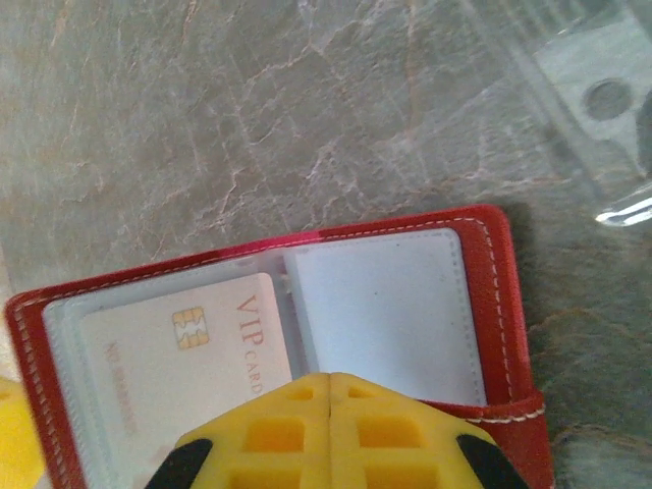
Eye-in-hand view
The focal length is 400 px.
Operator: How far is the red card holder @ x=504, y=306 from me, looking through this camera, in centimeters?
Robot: Estimated at 8 cm.
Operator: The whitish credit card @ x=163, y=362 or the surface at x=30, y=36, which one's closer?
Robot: The whitish credit card @ x=163, y=362, by the look of it.
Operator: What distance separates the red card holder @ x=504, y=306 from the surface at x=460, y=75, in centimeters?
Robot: Just about 5 cm.
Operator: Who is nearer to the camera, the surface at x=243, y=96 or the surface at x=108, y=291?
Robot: The surface at x=108, y=291 is closer to the camera.
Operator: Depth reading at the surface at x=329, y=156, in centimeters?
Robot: About 12 cm from the camera.
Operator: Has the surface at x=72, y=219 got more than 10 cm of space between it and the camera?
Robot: yes
